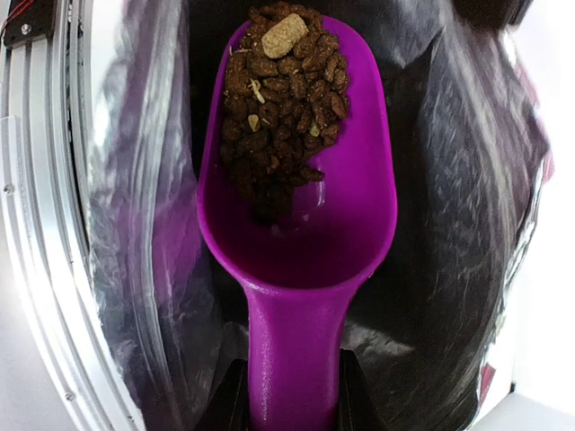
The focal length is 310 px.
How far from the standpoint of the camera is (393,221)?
0.08 meters

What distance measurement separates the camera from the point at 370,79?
0.334 ft

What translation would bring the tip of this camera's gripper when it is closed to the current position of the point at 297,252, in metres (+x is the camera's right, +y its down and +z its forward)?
(0.006, -0.040, 0.010)

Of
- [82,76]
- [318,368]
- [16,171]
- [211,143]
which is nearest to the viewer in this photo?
[318,368]

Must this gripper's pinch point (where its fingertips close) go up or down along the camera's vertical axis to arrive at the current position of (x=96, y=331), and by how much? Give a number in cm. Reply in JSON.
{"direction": "down", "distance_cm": 7.4}

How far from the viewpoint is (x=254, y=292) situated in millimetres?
71

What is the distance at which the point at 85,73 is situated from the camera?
28.5cm

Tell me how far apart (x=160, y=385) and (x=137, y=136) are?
71 mm

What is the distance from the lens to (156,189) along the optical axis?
2.77 inches

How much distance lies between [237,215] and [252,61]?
0.179ft

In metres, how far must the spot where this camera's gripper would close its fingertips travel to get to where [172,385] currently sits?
0.04

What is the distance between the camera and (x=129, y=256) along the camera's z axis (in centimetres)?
6.8

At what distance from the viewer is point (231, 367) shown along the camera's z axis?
8.5cm

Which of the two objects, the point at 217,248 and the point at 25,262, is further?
the point at 25,262

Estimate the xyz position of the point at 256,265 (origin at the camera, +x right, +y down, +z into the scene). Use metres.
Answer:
(-0.007, 0.013, 0.082)

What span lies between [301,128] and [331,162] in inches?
0.71

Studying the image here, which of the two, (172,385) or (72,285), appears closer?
(172,385)

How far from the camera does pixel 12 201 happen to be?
24.8cm

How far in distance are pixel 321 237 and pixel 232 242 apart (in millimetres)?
34

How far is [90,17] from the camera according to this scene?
0.932 ft

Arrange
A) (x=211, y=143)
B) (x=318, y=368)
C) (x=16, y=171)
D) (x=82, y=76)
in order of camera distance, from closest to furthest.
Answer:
1. (x=318, y=368)
2. (x=211, y=143)
3. (x=16, y=171)
4. (x=82, y=76)

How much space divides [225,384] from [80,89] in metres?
0.35

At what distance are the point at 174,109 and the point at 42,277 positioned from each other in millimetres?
313

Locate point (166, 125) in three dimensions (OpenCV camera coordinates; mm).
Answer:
(-27, -22, 68)

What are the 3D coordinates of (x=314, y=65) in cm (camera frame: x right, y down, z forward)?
(1.2, -5.4, 10.3)

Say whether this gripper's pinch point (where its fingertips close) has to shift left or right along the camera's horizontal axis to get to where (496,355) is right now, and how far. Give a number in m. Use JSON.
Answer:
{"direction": "right", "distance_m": 0.469}

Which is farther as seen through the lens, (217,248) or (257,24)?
(257,24)
